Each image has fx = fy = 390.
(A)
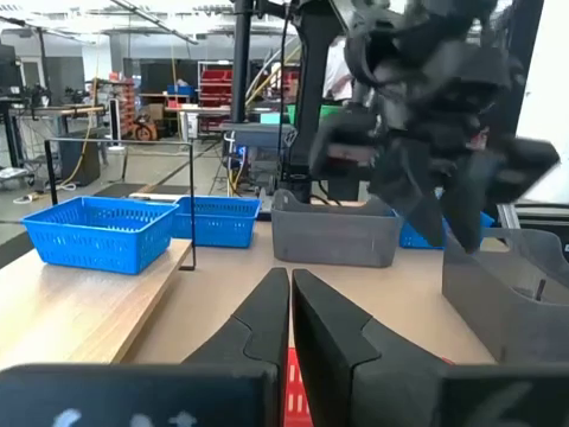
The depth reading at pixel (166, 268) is 0.48 metres.
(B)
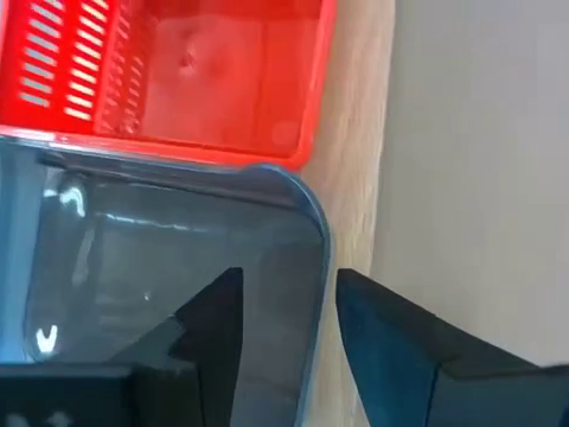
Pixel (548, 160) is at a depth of 0.22 metres.
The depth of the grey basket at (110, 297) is 0.25 metres.
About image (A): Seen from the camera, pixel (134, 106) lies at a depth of 3.67 metres.
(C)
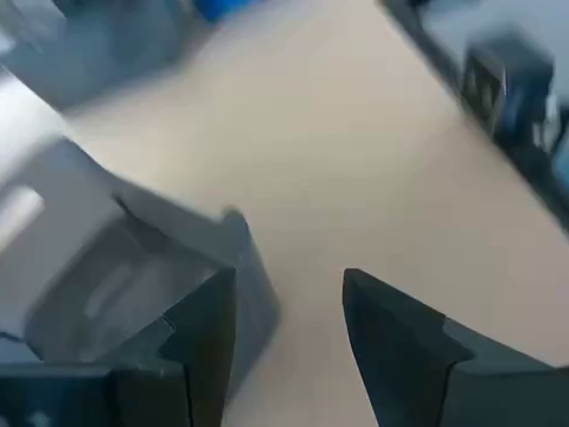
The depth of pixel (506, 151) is 0.26 metres.
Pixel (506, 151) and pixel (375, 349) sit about 0.23 metres from each other.
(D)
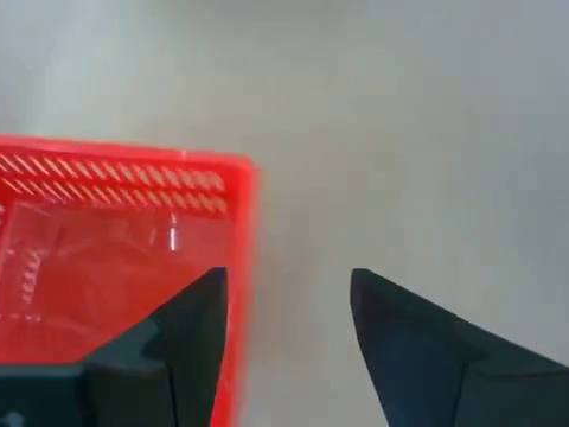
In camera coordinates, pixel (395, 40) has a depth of 0.28 metres.
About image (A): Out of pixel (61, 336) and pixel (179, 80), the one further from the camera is pixel (179, 80).
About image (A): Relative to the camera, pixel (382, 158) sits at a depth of 0.28 metres.
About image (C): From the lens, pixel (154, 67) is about 0.47 metres away.
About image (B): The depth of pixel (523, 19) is 0.23 metres.
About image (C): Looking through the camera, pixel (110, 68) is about 0.45 metres away.
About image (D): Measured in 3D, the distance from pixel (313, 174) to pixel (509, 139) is 0.13 metres.
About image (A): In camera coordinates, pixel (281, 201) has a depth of 0.69 metres.
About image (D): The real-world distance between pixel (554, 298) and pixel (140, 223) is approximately 0.25 metres.
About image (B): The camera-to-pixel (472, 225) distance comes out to 0.23 metres.
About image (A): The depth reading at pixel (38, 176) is 3.38 metres.
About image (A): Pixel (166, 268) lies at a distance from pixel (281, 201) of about 0.28 metres.
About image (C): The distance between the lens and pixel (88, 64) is 0.44 metres.
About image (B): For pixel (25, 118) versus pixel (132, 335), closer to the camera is pixel (25, 118).
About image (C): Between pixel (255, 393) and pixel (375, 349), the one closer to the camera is pixel (375, 349).
